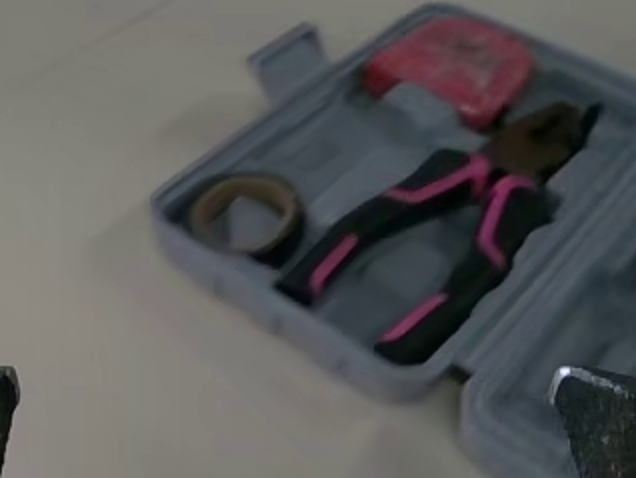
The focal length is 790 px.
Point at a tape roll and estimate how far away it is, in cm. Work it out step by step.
Pixel: (275, 193)
Edge pixels: (197, 198), (302, 230)
Size in the image = sqrt((302 - 197)^2 + (230 - 198)^2) = 110 px
Actual size: about 4.0 cm
Distance from the camera = focal length * actual size / size in the image = 790 * 4.0 / 110 = 28.7 cm
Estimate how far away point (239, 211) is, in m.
0.288
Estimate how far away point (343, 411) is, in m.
0.254
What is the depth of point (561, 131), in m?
0.306
